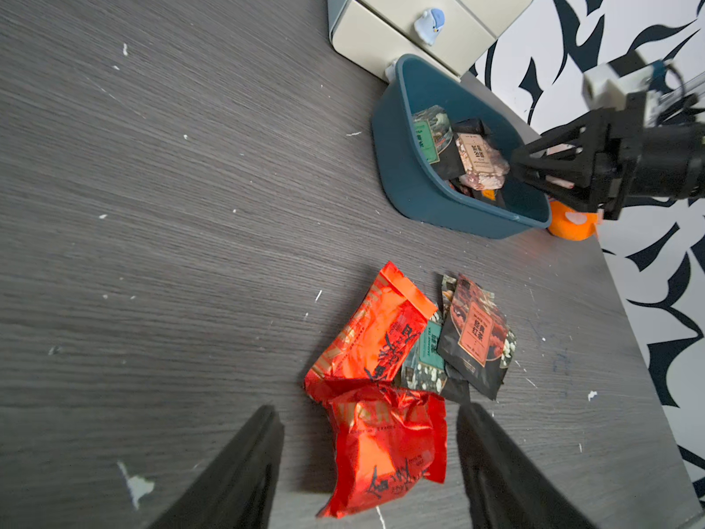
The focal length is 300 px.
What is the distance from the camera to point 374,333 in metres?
0.211

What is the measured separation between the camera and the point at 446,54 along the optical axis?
1.155 ft

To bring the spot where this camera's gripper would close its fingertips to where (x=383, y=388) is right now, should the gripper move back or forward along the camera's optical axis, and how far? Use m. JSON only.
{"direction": "forward", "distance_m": 0.100}

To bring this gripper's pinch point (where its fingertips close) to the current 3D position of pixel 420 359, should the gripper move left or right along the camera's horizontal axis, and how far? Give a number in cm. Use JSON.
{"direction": "right", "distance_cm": 5.2}

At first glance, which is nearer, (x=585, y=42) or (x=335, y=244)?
(x=335, y=244)

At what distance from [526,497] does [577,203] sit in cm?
30.9

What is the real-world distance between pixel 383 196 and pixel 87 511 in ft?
0.904

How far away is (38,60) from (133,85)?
4.4cm

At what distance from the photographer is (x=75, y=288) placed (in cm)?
14.8

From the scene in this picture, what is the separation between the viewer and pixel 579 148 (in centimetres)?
25.8

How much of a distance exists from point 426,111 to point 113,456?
0.344 m

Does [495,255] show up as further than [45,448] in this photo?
Yes

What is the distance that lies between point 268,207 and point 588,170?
265mm

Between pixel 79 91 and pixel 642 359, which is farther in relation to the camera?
pixel 642 359

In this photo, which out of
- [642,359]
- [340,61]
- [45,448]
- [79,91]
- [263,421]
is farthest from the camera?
[642,359]

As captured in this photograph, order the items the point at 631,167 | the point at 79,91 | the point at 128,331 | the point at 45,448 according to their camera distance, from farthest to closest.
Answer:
the point at 631,167
the point at 79,91
the point at 128,331
the point at 45,448

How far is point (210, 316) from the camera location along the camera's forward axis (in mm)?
176

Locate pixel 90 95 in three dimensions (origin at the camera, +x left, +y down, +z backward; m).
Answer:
(0.159, -0.096, -0.182)

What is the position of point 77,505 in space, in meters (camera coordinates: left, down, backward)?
(0.111, 0.091, -0.126)

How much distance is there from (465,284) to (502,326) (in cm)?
6.0

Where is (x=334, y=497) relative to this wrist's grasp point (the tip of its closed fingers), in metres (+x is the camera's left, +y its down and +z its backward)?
(0.012, 0.067, -0.063)

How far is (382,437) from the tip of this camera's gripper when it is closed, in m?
0.088

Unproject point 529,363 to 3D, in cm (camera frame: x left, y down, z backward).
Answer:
(-20.7, 10.8, -34.2)

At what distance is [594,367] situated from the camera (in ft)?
1.410

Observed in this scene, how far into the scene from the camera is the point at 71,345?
0.141 meters

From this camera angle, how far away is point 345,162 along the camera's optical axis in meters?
0.288

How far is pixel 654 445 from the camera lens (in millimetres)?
448
